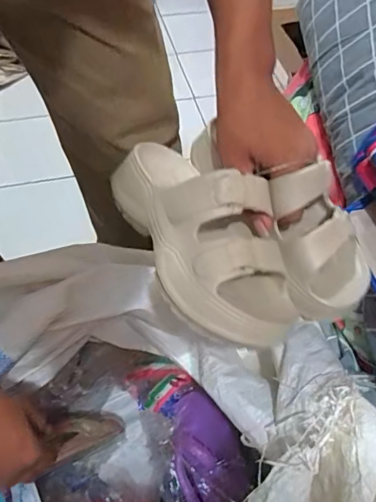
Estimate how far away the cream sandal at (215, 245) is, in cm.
35.6
